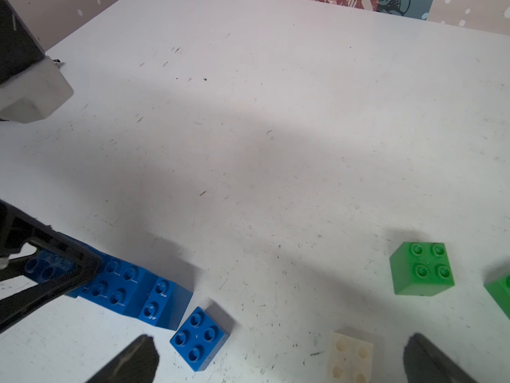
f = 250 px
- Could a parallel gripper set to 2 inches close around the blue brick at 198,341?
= Yes
